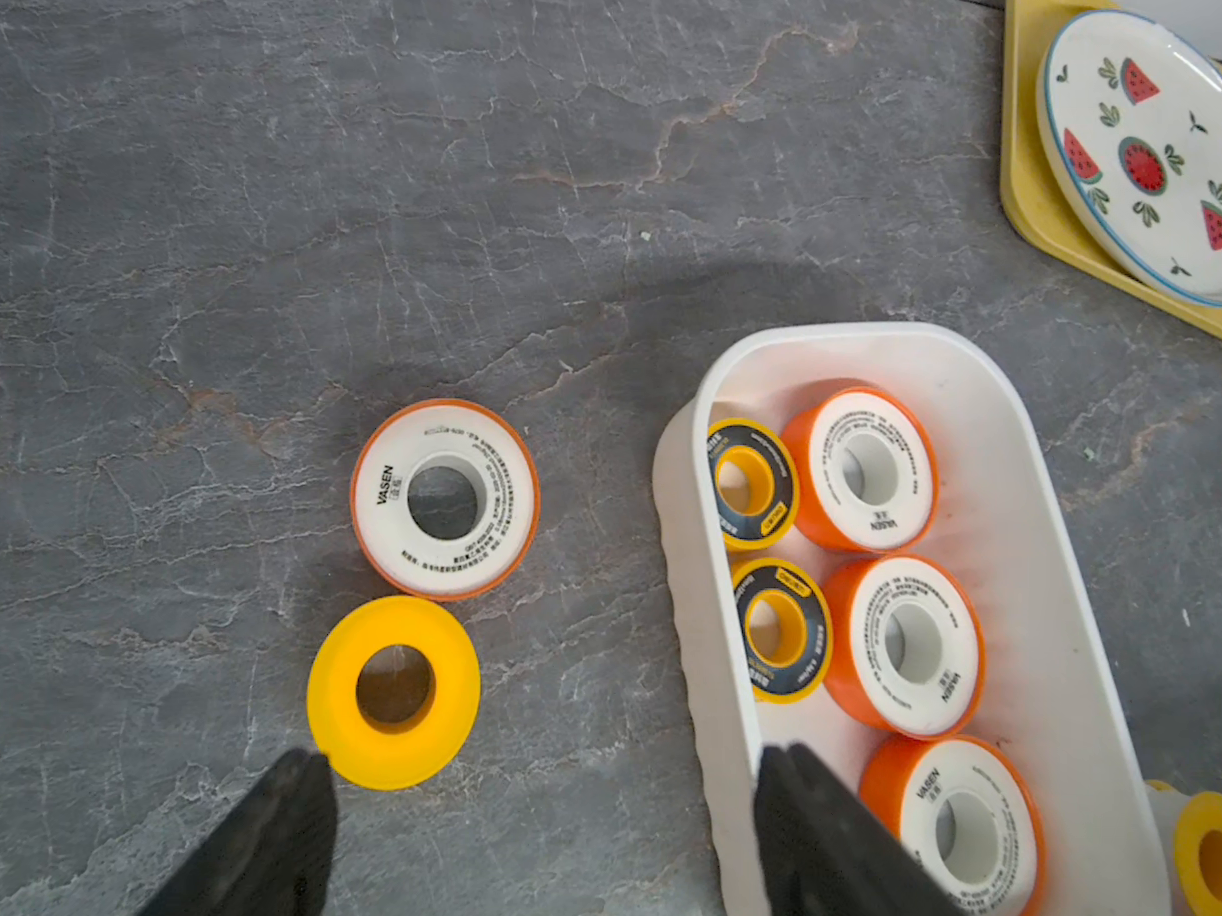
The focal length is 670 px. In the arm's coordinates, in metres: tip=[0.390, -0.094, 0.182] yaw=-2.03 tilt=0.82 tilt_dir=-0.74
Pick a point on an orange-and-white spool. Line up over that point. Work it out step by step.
Orange-and-white spool: pixel (452, 435)
Where the gripper would land: (411, 684)
Gap right in the picture ≈ 0.009 m
Gap up in the picture ≈ 0.085 m
Picture right, in the arm's axes = (cos(yaw), sin(yaw)) = (cos(-2.03), sin(-2.03)) = (-0.443, -0.896)
Picture up, in the arm's axes = (-sin(yaw), cos(yaw)) = (0.896, -0.443)
Move = gap right × picture right + gap up × picture up = 0.009 × (-0.443, -0.896) + 0.085 × (0.896, -0.443) = (0.072, -0.046) m
Target = tip + move = (0.390, -0.094) + (0.072, -0.046) = (0.462, -0.140) m
Length of the move = √(0.072² + (-0.046)²) = 0.085 m
Lined up before the move (within 0.02 m)? 0.085 ≥ 0.02, so no
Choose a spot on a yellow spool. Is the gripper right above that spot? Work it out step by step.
Yellow spool: pixel (385, 756)
Where the gripper would land: (411, 684)
Gap right in the picture ≈ -0.009 m
Gap up in the picture ≈ -0.019 m
Picture right, in the arm's axes = (cos(yaw), sin(yaw)) = (cos(-2.03), sin(-2.03)) = (-0.443, -0.896)
Picture up, in the arm's axes = (-sin(yaw), cos(yaw)) = (0.896, -0.443)
Move = gap right × picture right + gap up × picture up = -0.009 × (-0.443, -0.896) + (-0.019) × (0.896, -0.443) = (-0.013, 0.016) m
Target = tip + move = (0.390, -0.094) + (-0.013, 0.016) = (0.377, -0.078) m
Length of the move = √((-0.013)² + 0.016²) = 0.021 m
Lined up (within 0.02 m)? 0.021 ≥ 0.02, so no
